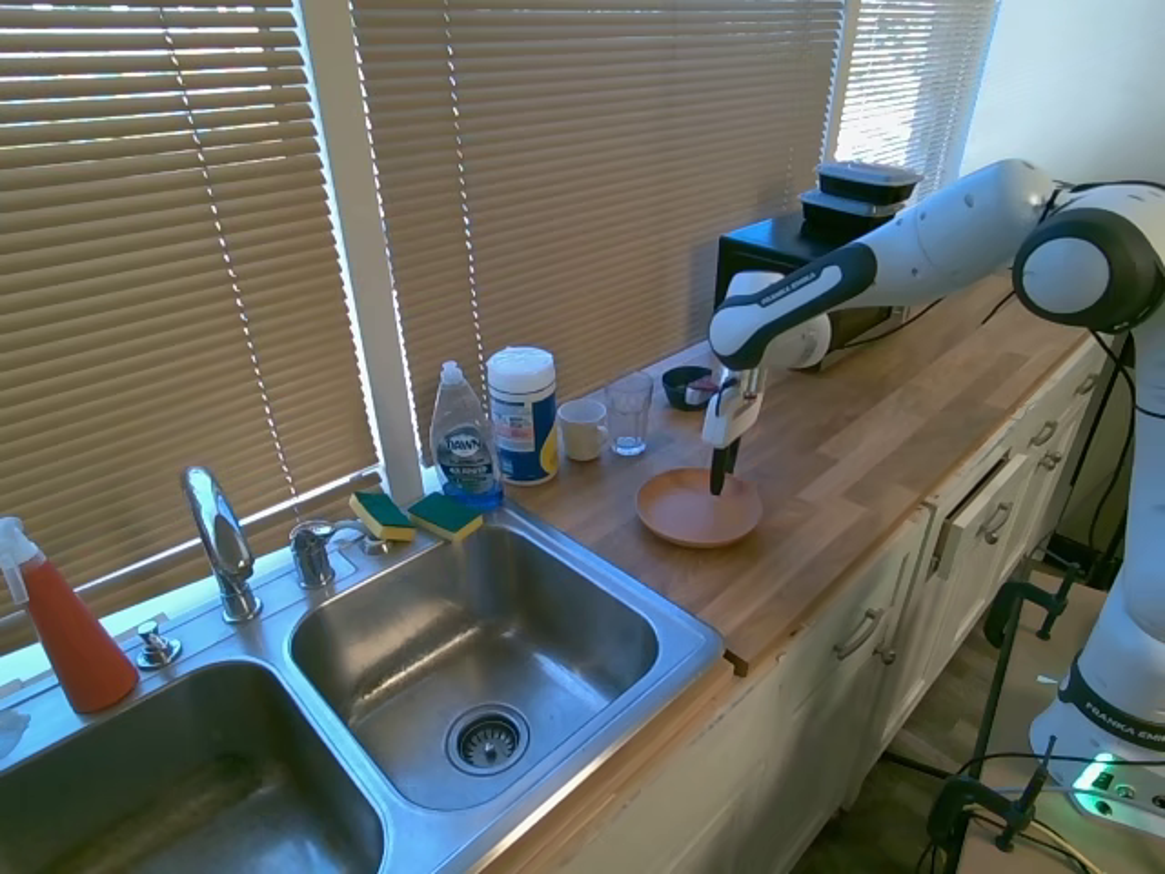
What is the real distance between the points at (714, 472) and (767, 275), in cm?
30.8
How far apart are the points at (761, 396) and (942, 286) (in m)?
0.422
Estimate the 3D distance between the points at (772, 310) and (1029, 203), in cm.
29.1
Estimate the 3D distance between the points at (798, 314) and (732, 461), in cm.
36.2
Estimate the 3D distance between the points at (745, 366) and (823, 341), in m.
0.126
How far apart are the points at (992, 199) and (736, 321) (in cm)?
31.8
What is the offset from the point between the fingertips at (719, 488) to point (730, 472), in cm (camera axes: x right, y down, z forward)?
2.0, -2.6, 1.2
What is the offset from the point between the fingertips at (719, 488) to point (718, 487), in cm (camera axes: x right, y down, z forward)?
-0.9, -0.5, -3.5
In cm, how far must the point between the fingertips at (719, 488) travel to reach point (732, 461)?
5.0
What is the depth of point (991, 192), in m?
0.730
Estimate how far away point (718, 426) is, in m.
1.065
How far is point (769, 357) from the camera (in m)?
0.975
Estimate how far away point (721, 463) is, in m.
1.137
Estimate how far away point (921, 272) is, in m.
0.806
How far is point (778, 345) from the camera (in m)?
0.966
